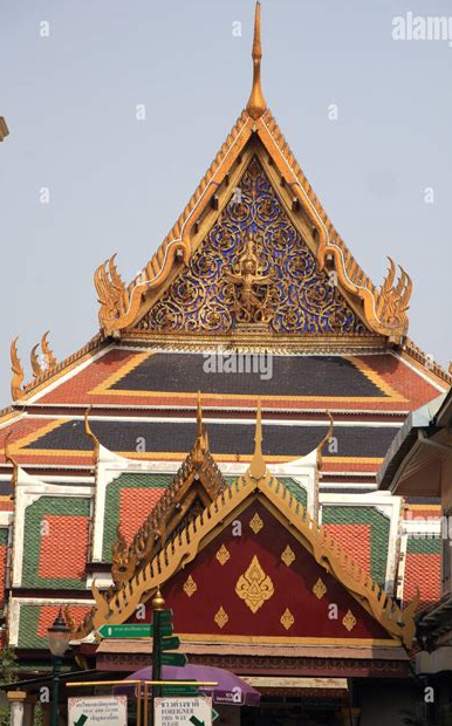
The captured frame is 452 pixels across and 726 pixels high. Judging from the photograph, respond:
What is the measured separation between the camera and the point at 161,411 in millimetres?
38092

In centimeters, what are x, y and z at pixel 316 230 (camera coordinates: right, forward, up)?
(177, 4153, 259)

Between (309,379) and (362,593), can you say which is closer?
(362,593)

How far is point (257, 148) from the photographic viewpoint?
42278mm

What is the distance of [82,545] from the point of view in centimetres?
3410

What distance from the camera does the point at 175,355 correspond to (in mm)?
40637

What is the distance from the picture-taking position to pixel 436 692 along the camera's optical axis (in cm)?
2545

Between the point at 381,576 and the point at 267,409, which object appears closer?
the point at 381,576

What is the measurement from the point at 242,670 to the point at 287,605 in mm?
929

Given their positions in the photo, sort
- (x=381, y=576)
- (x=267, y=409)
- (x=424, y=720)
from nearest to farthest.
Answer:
(x=424, y=720) → (x=381, y=576) → (x=267, y=409)

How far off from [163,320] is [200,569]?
17141mm

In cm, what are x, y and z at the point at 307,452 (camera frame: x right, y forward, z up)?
(142, 3716, -156)

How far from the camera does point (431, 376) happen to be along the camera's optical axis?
39.7 m

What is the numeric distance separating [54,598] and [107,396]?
6380 mm

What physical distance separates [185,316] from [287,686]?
18310 mm

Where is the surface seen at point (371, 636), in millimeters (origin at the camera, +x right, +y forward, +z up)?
(1638, 23889, -3072)

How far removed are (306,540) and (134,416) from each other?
14194 mm

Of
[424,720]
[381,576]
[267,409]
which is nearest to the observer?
[424,720]

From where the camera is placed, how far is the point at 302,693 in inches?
923

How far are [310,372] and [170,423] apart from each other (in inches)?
139

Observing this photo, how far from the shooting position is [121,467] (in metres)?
34.8

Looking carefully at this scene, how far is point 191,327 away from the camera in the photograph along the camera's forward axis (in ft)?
135

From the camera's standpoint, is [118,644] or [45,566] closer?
[118,644]
